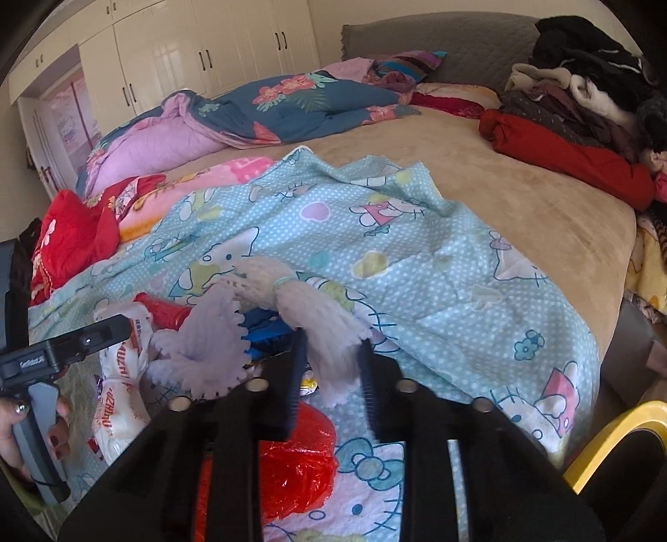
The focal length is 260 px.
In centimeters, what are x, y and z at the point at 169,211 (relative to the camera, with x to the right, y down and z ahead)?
(-27.2, -10.5, 35.8)

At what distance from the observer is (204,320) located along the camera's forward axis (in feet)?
0.461

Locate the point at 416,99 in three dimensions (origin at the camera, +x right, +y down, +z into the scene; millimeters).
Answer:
(398, -813, 946)

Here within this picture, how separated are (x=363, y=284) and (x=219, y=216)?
8.99 inches

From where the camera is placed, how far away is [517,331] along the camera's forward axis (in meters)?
0.157

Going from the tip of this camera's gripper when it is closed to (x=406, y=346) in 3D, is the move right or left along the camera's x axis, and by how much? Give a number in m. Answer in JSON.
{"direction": "right", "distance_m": 0.049}

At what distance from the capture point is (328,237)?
11.20 inches

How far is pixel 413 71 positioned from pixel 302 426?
5.003 feet

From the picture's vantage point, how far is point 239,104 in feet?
2.398

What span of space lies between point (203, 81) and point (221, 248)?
2.585 metres

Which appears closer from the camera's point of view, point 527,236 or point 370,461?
point 370,461

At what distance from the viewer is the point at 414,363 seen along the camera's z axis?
0.172 m

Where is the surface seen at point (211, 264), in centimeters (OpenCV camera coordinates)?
(-13.7, -1.1, 26.9)

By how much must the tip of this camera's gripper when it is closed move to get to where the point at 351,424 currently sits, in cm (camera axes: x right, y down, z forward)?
(1.2, 6.3, 1.8)

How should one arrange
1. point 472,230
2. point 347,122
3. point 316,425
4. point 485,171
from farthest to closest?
1. point 347,122
2. point 485,171
3. point 472,230
4. point 316,425

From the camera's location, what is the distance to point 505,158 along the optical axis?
1.443 feet

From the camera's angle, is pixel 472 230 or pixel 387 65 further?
pixel 387 65

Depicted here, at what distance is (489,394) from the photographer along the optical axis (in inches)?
4.75

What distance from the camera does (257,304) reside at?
0.545ft

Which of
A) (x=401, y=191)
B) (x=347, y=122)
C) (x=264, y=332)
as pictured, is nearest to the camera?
(x=264, y=332)

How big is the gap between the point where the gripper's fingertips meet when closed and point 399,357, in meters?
0.075

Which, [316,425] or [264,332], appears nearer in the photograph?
[316,425]

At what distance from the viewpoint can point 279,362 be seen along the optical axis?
95mm

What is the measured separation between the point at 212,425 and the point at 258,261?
13.2 cm

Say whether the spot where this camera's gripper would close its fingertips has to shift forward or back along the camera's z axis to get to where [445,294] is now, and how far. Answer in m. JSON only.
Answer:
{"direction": "forward", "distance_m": 0.070}

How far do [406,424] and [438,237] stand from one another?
8.36 inches
